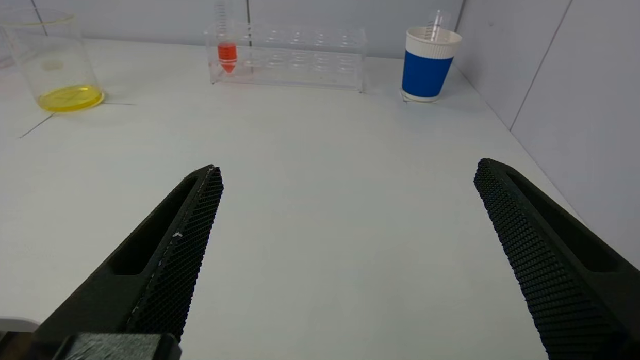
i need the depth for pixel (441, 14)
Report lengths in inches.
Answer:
roughly 24.8 in
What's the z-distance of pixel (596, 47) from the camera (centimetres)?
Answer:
roughly 31.6 cm
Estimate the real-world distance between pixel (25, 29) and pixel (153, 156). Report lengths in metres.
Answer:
roughly 0.192 m
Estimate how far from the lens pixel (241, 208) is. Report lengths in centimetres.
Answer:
roughly 30.9 cm
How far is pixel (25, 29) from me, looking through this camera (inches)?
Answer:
roughly 14.4 in
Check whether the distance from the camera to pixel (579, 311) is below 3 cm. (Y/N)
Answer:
N
